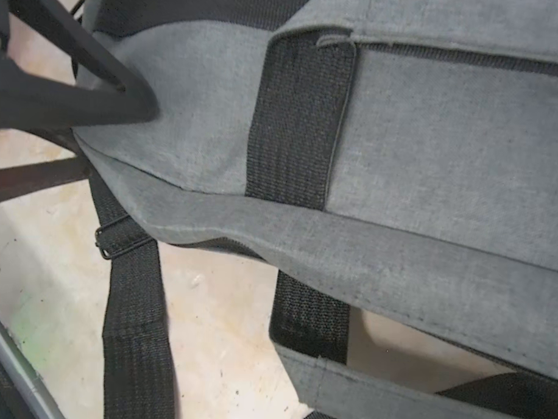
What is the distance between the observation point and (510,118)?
142 millimetres

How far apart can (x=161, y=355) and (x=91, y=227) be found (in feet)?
0.323

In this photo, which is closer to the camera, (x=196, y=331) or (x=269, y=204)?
(x=269, y=204)

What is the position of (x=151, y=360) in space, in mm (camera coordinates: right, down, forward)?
(-70, 79, 225)

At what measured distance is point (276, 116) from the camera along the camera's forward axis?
177 mm

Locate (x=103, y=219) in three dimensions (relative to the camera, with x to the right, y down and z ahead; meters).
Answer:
(-0.109, 0.008, 0.266)

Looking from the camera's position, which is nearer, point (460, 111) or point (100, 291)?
point (460, 111)

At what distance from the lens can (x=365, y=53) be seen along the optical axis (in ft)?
0.551

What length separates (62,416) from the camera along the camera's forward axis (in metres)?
0.244

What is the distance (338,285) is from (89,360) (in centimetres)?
17.9

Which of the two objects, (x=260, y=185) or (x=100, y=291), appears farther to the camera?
(x=100, y=291)

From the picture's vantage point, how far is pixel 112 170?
20.6 cm

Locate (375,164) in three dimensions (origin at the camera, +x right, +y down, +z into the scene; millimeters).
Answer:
(37, -15, 156)

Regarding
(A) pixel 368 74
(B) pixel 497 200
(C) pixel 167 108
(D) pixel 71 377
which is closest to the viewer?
(B) pixel 497 200

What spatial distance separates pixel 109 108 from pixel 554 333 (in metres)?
0.184

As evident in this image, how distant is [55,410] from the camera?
24.6 centimetres

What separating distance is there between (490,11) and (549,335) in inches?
4.19

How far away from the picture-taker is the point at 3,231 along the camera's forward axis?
30.8cm

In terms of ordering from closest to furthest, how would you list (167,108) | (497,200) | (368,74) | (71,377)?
(497,200), (368,74), (167,108), (71,377)

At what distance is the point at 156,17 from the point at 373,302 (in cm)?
18.4

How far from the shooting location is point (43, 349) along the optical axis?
263 mm

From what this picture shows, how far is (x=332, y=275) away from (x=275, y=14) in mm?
114

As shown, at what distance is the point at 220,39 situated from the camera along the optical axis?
0.659 feet
